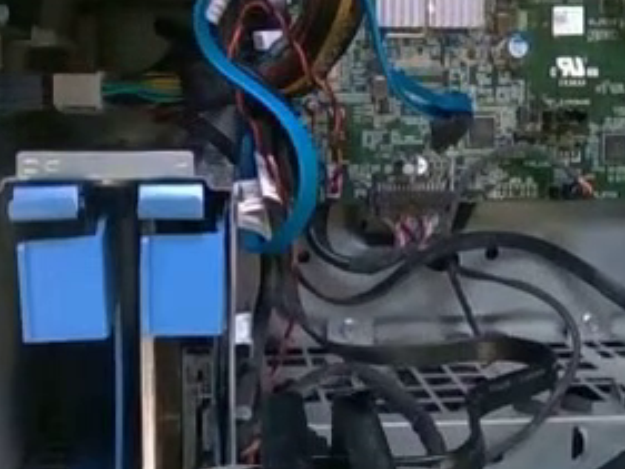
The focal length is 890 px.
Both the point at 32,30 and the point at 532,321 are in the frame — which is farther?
the point at 532,321

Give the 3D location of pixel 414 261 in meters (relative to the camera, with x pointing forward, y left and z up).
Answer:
(0.363, -0.041, -0.010)

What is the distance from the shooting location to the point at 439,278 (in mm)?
384

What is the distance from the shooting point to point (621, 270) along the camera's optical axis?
15.71 inches

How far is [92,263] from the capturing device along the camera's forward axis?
0.219 m

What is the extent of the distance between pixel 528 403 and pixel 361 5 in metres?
0.148

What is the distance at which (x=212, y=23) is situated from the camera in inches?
11.78

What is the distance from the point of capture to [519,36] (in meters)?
0.355

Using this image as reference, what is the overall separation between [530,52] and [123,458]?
22.6cm

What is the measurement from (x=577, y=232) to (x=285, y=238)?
17.1 centimetres

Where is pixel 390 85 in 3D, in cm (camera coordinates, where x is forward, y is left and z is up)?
(35.8, -3.1, 6.1)

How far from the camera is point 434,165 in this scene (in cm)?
36.6

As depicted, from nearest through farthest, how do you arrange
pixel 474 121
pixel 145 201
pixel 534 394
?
pixel 145 201 → pixel 534 394 → pixel 474 121

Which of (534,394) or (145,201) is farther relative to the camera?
(534,394)

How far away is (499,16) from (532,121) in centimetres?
4.6

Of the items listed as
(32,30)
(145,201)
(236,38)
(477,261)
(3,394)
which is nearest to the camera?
(145,201)

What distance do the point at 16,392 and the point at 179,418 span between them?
3.47 inches

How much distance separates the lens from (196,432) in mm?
234

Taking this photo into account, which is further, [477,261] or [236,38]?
[477,261]

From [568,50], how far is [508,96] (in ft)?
0.104

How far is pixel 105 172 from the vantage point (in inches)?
8.48

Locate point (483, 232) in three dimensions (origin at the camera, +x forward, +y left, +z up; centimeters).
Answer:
(37.4, -7.0, 0.2)

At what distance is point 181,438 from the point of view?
0.234m
